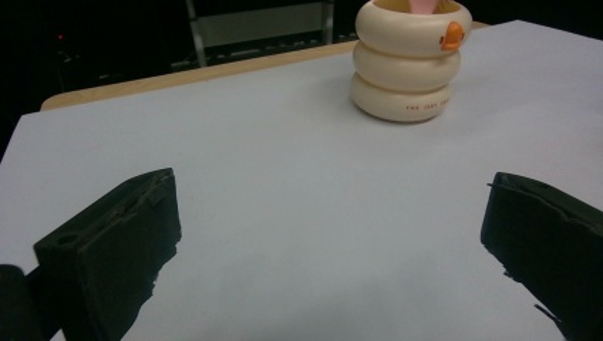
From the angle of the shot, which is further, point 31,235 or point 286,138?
point 286,138

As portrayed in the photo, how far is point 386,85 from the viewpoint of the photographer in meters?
0.29

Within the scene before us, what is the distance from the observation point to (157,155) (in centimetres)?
27.4

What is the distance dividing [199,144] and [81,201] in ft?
0.33

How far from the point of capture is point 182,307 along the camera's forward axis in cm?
16.8

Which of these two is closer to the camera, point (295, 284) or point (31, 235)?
point (295, 284)

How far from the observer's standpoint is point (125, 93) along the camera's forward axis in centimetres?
41.2

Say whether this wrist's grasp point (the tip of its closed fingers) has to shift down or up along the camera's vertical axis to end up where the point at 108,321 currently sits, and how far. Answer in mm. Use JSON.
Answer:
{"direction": "down", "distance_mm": 23}

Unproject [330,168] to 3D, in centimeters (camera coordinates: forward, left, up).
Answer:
(25.8, -2.4, 0.2)

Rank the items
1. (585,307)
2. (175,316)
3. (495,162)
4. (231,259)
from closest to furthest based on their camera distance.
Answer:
(585,307), (175,316), (231,259), (495,162)

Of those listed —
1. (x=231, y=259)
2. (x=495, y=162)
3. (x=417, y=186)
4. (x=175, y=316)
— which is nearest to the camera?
(x=175, y=316)

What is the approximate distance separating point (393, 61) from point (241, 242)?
20.0cm

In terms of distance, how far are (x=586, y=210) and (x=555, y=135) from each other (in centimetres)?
29.0

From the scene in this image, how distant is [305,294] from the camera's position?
17.4cm

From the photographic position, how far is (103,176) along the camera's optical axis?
25.2cm

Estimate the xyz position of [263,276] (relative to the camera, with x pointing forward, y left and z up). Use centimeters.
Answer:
(18.3, 2.2, -6.3)

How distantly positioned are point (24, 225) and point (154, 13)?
1.63 m

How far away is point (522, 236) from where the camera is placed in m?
0.07

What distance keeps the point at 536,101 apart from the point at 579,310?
360 millimetres

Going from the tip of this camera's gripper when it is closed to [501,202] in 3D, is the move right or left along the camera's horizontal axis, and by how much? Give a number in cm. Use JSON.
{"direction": "right", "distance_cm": 4.3}

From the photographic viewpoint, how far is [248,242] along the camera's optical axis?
0.20 metres

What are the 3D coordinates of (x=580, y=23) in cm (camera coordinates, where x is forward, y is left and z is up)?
(71.5, -65.0, 34.3)

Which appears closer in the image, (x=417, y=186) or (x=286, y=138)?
(x=417, y=186)

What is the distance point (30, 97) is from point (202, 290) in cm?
135.4

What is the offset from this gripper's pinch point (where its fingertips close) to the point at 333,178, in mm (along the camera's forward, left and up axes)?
(135, -16, 1)

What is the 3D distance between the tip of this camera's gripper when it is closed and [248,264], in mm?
99

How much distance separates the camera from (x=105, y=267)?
0.06m
